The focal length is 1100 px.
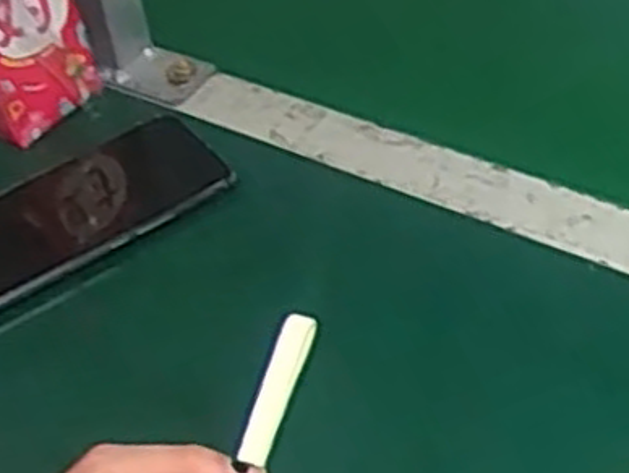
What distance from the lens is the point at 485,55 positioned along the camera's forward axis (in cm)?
95.8

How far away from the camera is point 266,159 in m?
0.590

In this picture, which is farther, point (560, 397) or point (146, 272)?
point (146, 272)

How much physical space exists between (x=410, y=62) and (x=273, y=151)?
42.3 cm

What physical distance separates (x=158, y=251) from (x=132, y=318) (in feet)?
0.141

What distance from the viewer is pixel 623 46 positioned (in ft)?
2.925

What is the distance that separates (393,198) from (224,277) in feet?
0.305

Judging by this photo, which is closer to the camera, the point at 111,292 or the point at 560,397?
the point at 560,397

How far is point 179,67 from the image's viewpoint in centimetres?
64.9

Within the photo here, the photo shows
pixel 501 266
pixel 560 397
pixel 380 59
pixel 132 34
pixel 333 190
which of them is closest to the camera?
pixel 560 397

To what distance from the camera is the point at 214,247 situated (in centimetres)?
54.8

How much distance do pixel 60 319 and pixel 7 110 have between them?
5.56 inches

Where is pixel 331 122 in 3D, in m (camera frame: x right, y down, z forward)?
(0.009, -0.063, 0.601)

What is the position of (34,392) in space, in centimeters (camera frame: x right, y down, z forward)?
(-12.4, 7.0, 49.6)

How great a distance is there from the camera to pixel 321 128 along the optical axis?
60.0cm

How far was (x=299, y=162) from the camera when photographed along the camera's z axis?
1.918 feet

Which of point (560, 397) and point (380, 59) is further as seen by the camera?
point (380, 59)

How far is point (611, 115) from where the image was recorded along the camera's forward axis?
967 millimetres

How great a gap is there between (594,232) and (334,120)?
159 millimetres

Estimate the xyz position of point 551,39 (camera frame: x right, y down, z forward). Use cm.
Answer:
(19.9, -16.5, 91.6)

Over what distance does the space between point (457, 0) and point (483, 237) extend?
43.6 cm

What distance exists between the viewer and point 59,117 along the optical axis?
625 millimetres

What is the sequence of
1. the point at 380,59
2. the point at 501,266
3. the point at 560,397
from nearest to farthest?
the point at 560,397 → the point at 501,266 → the point at 380,59
